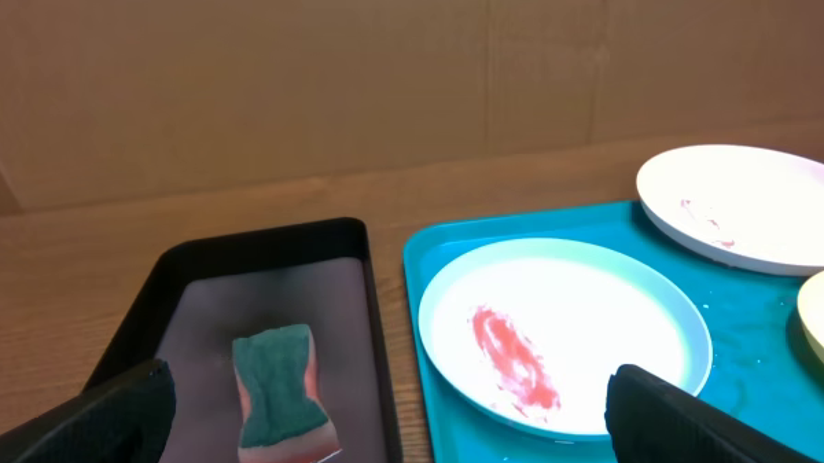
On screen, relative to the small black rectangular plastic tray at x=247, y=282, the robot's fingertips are lower.
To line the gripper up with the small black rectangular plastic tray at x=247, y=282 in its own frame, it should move 5 inches left and 6 inches down.
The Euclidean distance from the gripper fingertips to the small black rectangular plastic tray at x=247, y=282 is 14 inches.
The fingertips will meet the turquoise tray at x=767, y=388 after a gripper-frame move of 9 inches right, 5 inches down and 5 inches forward.
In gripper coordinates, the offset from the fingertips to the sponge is 2 inches left, 5 inches down and 4 inches forward.
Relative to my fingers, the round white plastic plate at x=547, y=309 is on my right.
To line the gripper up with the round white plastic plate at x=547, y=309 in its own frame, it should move 5 inches right and 5 inches down.
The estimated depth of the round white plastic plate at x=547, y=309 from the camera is 13 inches.
